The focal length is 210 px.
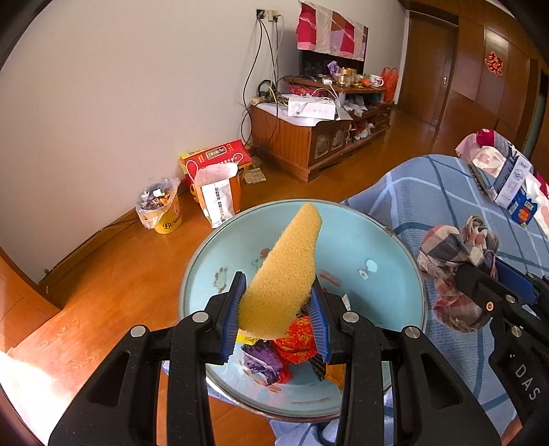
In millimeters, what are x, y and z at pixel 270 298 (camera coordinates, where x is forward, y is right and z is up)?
(96, -2, -34)

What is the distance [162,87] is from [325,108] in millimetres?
813

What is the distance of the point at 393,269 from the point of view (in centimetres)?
19.8

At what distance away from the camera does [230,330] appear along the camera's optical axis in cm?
7.7

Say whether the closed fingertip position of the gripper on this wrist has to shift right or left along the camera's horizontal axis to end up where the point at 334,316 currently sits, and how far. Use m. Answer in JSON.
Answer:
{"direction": "right", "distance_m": 0.025}

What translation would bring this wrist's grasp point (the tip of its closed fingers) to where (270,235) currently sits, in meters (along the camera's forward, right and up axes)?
(0.131, -0.005, 0.023)

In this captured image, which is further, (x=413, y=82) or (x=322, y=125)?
(x=413, y=82)

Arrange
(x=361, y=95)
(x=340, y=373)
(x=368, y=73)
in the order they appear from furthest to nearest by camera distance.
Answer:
(x=368, y=73), (x=361, y=95), (x=340, y=373)

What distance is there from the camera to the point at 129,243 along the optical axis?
3.018 ft

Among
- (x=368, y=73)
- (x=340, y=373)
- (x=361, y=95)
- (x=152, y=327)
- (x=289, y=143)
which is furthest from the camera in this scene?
(x=368, y=73)

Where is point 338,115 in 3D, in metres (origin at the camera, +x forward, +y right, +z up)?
(0.937, 0.320, 0.557)

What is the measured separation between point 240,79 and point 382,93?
124.4 centimetres

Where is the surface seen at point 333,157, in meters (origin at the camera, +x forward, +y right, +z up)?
(1.289, 0.379, 0.442)

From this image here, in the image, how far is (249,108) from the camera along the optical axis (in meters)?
1.185

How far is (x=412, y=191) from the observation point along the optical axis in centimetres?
24.9

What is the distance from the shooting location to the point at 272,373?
209mm

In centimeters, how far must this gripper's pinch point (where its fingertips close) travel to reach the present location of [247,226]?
11.3

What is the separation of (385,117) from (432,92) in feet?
6.622

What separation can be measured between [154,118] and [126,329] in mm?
986

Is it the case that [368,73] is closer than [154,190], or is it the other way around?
[154,190]

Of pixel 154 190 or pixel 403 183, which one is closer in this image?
pixel 403 183

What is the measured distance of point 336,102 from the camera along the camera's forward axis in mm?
1077

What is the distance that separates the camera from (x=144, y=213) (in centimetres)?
83.9

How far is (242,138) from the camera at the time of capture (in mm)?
1295

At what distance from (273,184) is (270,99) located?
532mm

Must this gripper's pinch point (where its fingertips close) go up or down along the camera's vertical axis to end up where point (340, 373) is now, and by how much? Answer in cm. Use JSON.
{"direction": "down", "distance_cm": 9.0}
